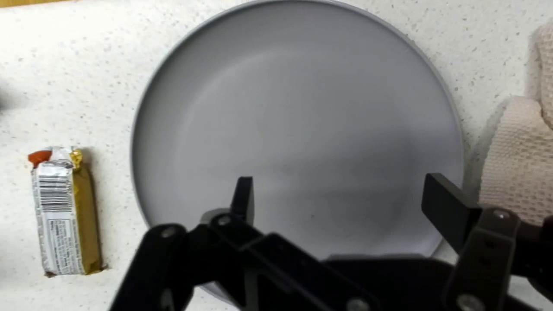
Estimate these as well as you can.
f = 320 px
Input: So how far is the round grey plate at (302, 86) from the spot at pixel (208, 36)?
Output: 86mm.
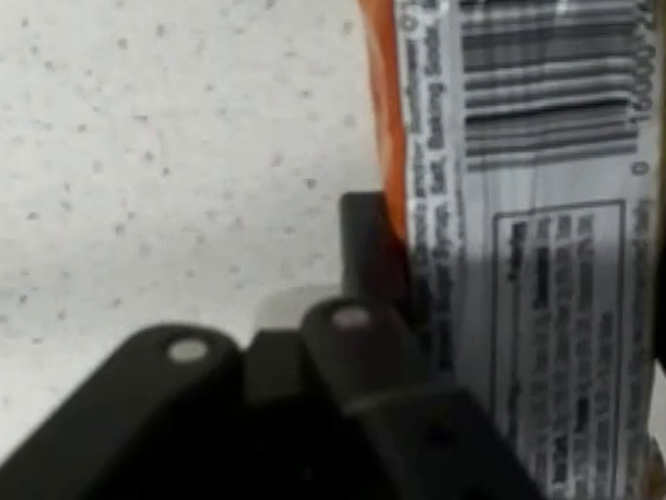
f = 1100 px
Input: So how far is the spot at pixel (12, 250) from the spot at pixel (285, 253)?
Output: 64mm.
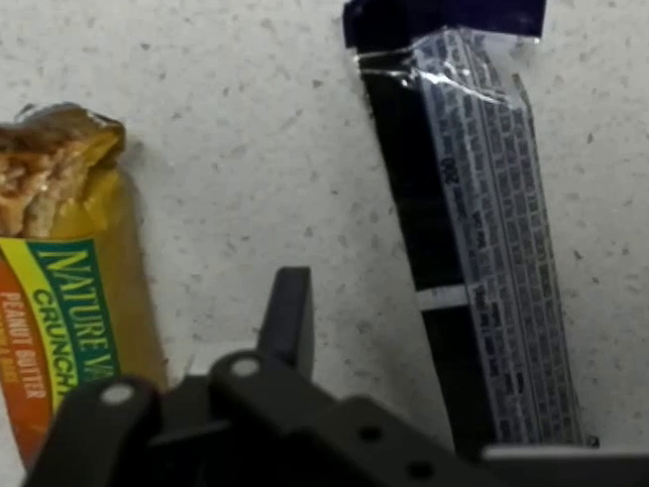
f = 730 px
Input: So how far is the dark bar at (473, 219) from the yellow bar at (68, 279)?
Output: 105mm.
